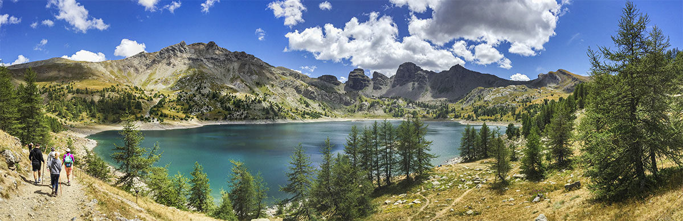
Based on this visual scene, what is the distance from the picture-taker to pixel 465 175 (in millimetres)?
33969

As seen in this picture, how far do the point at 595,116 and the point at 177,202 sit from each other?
3356 cm

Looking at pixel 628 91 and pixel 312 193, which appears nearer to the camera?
pixel 628 91

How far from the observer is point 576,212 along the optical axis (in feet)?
41.7

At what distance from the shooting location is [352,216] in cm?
2236

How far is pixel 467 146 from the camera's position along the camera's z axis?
52.9 metres

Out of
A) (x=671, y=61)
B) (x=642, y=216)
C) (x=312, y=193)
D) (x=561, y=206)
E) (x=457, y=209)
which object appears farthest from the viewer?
(x=312, y=193)

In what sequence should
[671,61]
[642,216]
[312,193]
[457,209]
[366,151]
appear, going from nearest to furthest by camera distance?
[642,216] → [671,61] → [457,209] → [312,193] → [366,151]

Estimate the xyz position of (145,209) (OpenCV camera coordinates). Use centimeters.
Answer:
(-1228, 619, 1507)

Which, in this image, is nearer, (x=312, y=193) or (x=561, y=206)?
(x=561, y=206)

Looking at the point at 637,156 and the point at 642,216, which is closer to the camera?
the point at 642,216

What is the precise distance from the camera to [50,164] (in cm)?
1152

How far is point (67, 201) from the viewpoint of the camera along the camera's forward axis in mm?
11320

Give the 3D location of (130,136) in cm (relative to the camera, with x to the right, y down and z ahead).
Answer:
(-1892, 238, 2158)

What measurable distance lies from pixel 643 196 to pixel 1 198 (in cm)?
2697

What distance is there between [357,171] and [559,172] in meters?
20.4

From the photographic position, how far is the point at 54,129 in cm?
6069

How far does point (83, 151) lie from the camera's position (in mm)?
52406

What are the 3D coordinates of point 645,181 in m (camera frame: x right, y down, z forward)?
(14.38, 3.36, 11.39)

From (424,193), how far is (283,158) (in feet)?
130

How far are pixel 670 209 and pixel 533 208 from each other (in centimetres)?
764

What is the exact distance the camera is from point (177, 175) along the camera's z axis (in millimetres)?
37406

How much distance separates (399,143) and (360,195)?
14.2 metres
